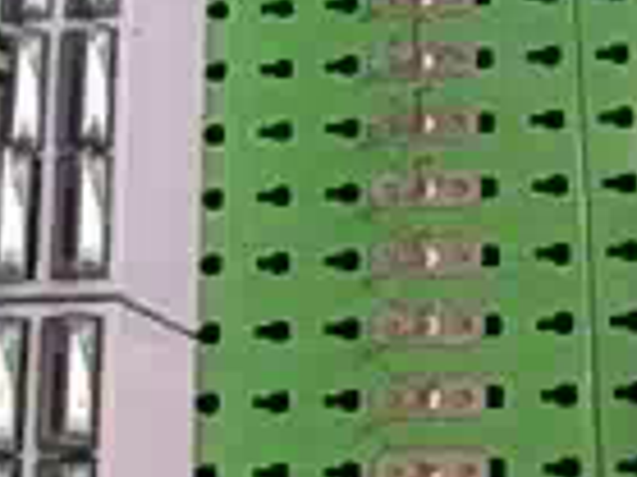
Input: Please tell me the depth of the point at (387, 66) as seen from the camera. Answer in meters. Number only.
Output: 0.743
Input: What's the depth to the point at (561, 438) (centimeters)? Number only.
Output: 65.1
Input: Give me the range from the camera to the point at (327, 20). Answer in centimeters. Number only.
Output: 76.0
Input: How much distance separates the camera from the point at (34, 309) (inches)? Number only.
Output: 22.6
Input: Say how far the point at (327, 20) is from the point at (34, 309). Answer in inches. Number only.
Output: 12.7
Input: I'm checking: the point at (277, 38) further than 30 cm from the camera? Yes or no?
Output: Yes
